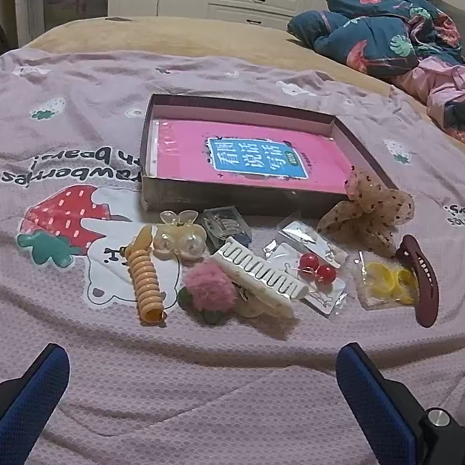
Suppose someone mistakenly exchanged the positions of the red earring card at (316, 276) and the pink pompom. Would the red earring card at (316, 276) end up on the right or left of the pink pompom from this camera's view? left
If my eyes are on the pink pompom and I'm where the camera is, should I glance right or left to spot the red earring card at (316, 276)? right
